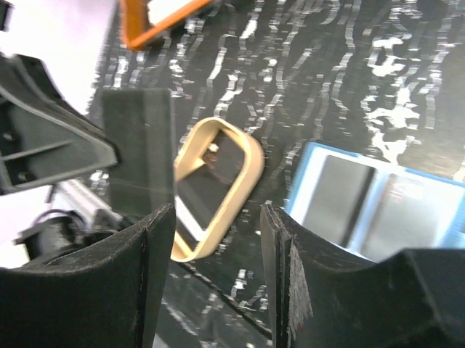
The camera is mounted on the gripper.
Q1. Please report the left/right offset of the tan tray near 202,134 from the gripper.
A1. 29 mm left

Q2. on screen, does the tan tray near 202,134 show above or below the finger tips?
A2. above

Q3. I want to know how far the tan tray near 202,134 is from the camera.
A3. ~382 mm

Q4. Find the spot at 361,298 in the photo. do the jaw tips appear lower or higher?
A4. higher

